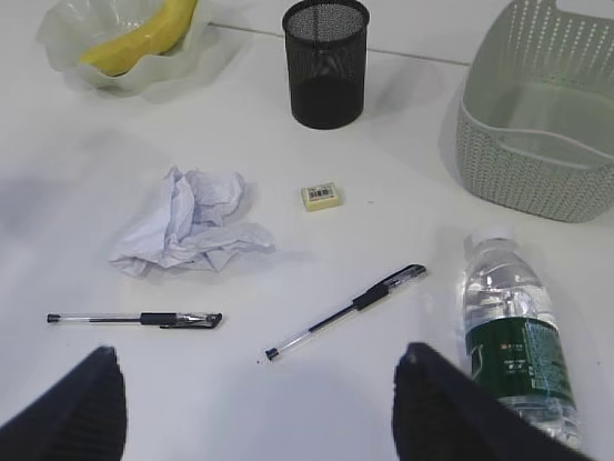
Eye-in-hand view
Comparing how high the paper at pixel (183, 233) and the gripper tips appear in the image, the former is higher.
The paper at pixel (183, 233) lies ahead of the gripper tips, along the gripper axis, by 31.7 cm.
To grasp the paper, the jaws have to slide left.
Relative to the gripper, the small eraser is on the right.
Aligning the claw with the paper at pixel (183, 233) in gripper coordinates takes 5.5 cm left and 10.4 cm down.
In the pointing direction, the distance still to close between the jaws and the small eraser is 38.3 cm.
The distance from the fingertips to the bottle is 28.5 cm.
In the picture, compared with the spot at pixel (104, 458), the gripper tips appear higher.
